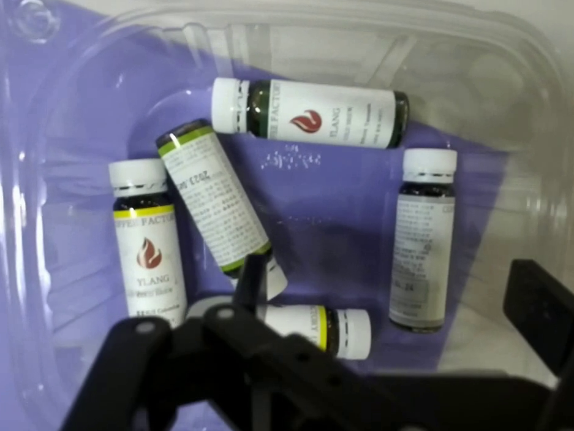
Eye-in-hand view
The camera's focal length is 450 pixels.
### I'm curious how wide the vial at pixel (279, 109) is.
About 2.4 cm.

### Along its longest axis, how long is the vial at pixel (279, 109)?
About 8.0 cm.

